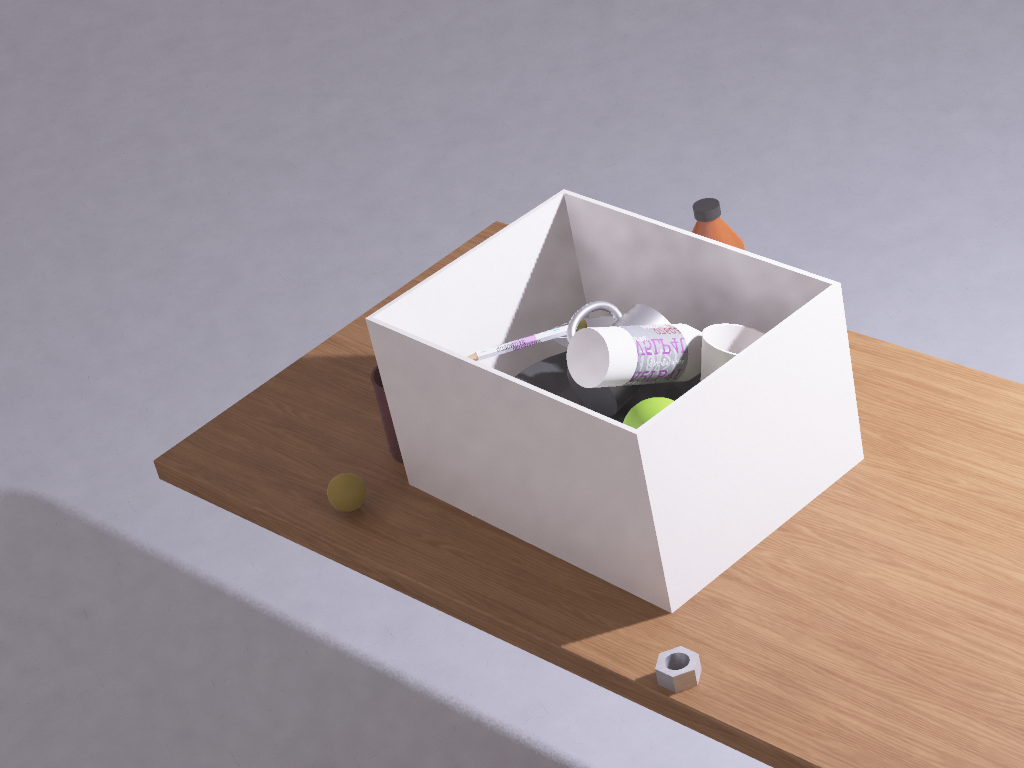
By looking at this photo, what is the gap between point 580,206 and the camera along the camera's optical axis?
8.600 feet

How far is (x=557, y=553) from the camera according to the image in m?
2.44

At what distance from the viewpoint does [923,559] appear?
7.654 ft

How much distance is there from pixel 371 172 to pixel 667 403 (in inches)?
93.58

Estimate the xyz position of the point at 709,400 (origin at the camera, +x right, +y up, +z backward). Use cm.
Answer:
(19.1, -1.6, -227.9)

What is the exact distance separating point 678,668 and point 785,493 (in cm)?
24.7

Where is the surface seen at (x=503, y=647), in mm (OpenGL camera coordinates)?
(-12, -374, -3349)

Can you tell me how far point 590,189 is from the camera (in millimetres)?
4405

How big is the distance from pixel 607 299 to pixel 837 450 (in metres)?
0.36

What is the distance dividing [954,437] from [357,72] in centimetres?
274.9

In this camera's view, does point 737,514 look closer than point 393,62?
Yes

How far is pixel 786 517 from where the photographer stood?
2.42 meters

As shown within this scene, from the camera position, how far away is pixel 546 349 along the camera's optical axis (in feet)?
8.82

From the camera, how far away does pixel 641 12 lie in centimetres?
500.0

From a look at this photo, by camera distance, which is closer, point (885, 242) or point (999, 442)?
point (999, 442)

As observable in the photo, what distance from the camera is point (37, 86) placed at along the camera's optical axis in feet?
17.31

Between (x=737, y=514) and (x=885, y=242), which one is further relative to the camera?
(x=885, y=242)

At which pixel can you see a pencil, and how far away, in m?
(524,342), 2.566 m

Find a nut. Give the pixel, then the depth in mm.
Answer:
[674,663], 2262 mm
